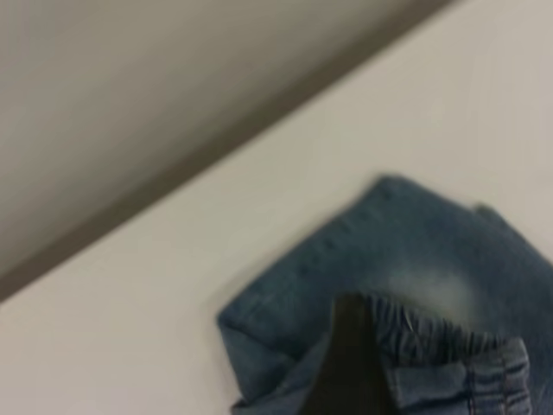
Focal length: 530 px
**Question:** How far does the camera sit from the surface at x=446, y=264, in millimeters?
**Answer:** 437 mm

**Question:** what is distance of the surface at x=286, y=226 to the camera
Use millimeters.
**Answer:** 462 mm

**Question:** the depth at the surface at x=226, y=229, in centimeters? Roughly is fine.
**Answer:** 47 cm

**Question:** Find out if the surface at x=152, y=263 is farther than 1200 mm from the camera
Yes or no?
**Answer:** No

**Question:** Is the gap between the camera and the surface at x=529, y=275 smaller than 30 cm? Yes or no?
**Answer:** No

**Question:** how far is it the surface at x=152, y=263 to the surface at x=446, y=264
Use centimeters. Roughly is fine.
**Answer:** 25 cm

